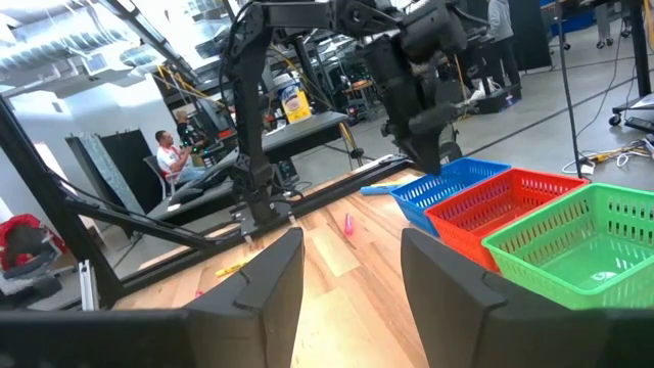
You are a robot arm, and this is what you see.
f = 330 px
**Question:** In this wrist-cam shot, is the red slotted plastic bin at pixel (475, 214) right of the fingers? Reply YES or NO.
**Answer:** YES

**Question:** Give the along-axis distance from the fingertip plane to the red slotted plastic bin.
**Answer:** about 31.9 cm

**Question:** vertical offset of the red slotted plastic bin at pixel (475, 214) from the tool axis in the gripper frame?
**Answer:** down by 14.0 cm

